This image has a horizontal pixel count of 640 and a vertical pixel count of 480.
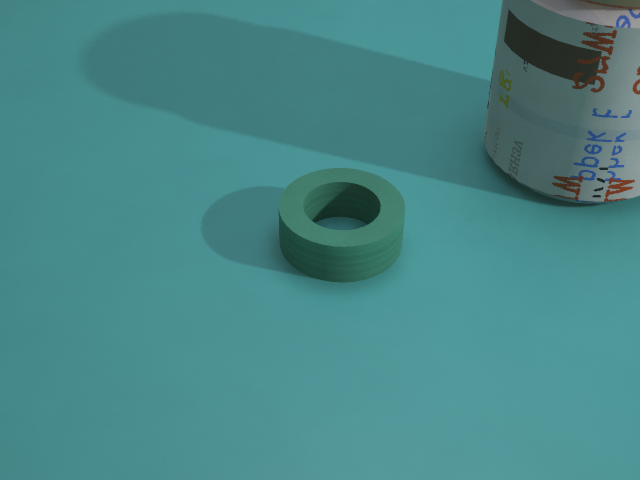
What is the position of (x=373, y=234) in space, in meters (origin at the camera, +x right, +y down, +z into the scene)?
(0.021, -0.002, 0.383)

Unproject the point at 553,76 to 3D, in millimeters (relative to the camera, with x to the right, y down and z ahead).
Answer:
(95, -66, 392)

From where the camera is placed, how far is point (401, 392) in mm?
346

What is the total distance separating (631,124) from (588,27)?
0.160 ft

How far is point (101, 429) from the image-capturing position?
332mm

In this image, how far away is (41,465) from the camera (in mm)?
321

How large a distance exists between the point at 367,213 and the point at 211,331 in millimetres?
90

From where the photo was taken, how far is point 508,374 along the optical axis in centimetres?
35.3

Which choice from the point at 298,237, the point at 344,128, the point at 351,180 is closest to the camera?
the point at 298,237

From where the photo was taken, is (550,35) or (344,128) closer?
(550,35)

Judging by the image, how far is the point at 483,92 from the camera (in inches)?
19.71

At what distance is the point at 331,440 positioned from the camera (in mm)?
330

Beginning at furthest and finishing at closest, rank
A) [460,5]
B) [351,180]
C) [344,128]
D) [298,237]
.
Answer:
[460,5] → [344,128] → [351,180] → [298,237]

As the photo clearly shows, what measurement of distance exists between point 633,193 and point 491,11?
18.9cm

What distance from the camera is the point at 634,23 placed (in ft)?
1.207

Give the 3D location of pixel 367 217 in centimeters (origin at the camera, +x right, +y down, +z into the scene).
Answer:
(2.0, -1.0, 41.6)

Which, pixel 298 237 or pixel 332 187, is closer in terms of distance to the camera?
pixel 298 237

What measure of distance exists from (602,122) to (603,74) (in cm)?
2.2

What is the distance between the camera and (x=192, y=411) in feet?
1.111

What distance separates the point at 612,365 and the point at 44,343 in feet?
0.694

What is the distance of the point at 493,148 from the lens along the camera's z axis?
1.450 feet

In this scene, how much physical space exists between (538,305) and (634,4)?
0.120 meters

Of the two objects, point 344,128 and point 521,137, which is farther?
point 344,128
